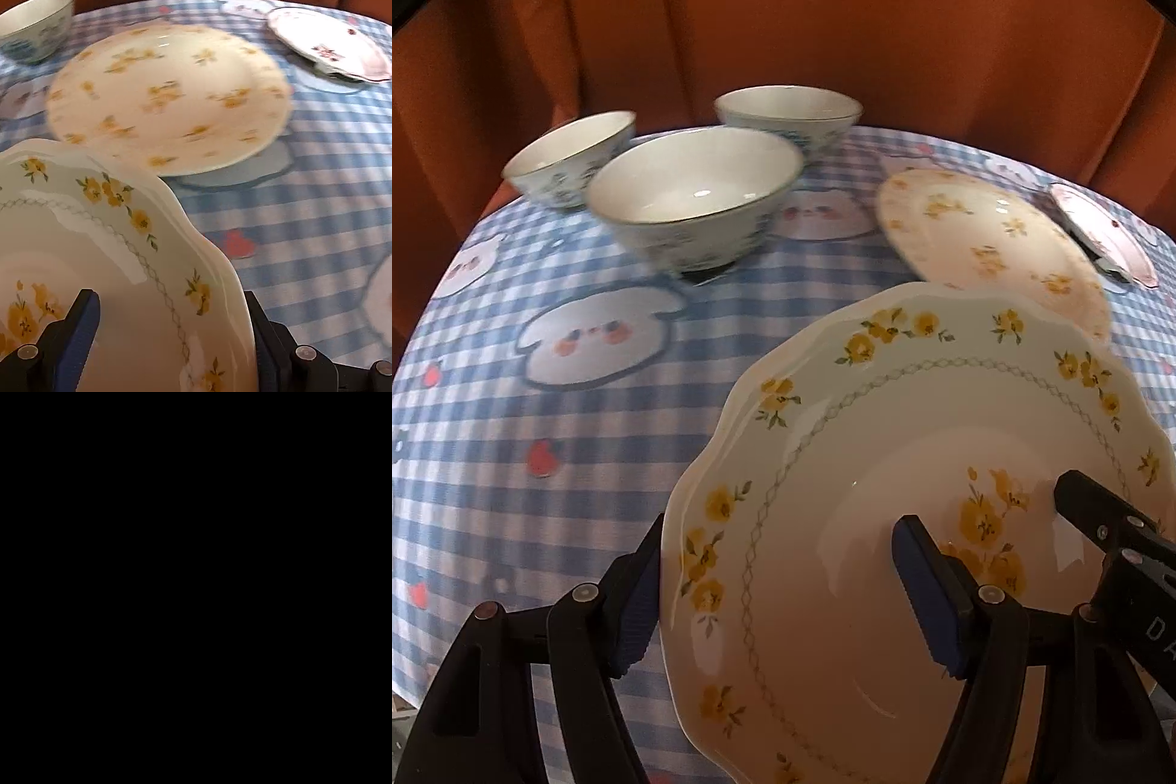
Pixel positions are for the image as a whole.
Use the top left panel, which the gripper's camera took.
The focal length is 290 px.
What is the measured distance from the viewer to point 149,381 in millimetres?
100

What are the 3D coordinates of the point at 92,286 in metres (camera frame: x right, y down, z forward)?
(-0.046, 0.041, 0.119)

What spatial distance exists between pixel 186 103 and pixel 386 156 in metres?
0.20

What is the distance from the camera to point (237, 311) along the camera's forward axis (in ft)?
0.29

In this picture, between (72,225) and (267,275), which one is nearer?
(72,225)

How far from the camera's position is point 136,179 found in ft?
0.36

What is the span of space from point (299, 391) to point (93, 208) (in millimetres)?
107

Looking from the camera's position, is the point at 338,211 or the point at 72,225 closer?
the point at 72,225

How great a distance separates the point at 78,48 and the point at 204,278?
1.148ft

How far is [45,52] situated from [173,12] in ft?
0.66

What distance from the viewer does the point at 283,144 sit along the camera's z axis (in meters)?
0.23

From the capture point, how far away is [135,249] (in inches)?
4.53

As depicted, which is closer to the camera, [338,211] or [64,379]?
[64,379]

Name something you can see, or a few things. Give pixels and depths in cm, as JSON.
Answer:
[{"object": "blue-and-white checked cloth", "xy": [353, 194], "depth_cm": 21.4}]

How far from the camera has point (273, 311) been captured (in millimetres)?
166

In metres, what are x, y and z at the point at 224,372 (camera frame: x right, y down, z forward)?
(0.011, 0.059, 0.083)

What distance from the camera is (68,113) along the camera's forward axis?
202 millimetres

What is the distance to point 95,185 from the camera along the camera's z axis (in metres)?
0.12
